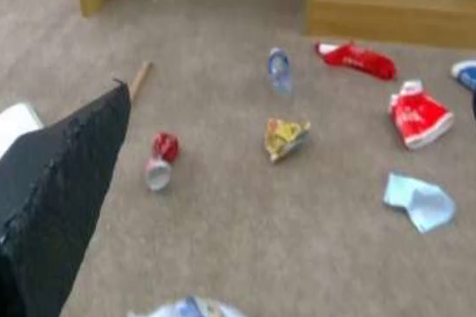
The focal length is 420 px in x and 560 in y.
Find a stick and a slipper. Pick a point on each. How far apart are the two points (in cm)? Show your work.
Stick: pixel (142, 74), depth ≈ 104.8 cm
Slipper: pixel (348, 55), depth ≈ 110.4 cm
Offset in the image plane ≈ 52.9 cm
Depth offset = 110.4 − 104.8 = 5.6 cm
Distance = √(offset in the image plane² + depth offset²) = √(52.9² + 5.6²) = 53.2 cm
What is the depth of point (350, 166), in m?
0.852
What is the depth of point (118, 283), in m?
0.644
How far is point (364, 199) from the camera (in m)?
0.788
